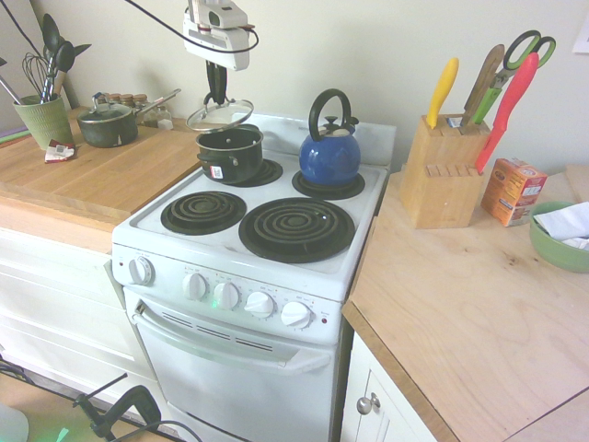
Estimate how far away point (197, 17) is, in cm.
70.2
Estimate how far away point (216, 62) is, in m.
0.758
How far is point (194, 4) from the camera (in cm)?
68.7
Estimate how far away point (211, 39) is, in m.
0.741
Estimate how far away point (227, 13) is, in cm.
67.8
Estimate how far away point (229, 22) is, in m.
0.675
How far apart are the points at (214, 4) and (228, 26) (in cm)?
5.4
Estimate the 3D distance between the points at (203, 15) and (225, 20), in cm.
5.4
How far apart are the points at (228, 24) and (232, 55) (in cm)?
5.4
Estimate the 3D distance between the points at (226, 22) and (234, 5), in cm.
6.3
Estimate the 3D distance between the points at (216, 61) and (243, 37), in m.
0.087
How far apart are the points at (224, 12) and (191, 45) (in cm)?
15.5
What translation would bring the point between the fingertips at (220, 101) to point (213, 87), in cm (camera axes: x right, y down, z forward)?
-0.9, -2.5, -2.8
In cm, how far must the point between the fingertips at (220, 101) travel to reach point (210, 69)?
7.4
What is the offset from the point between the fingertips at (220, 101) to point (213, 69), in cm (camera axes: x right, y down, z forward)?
-0.5, -5.3, -5.4
